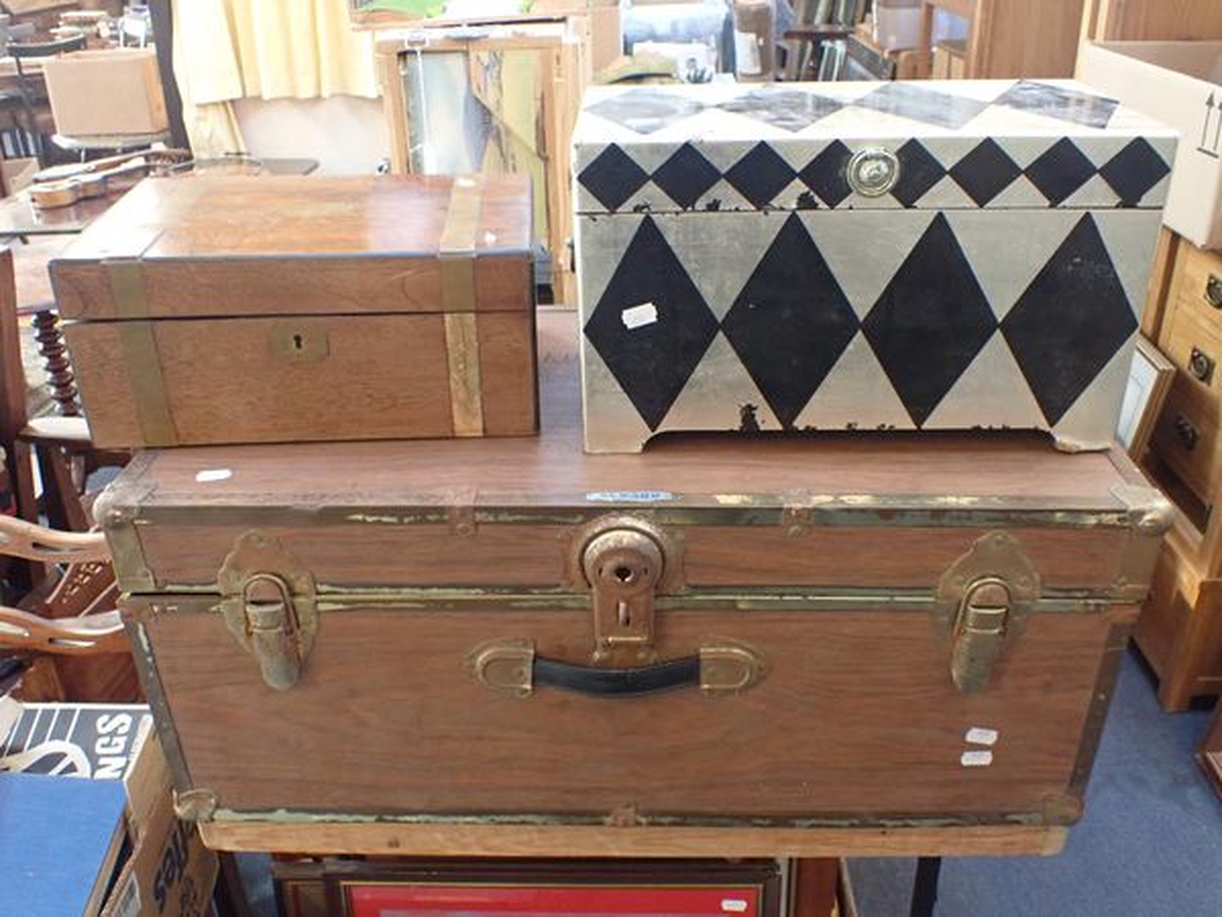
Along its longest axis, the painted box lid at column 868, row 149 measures 1.4 feet.
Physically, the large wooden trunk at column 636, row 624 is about 2.6 feet in length.
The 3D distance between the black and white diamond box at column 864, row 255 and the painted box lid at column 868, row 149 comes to 0.3 feet.
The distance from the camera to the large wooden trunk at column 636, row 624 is 4.3 feet.
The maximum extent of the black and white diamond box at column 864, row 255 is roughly 1.4 feet.
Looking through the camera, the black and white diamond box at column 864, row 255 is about 4.2 feet away.
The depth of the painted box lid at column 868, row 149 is 4.1 feet.
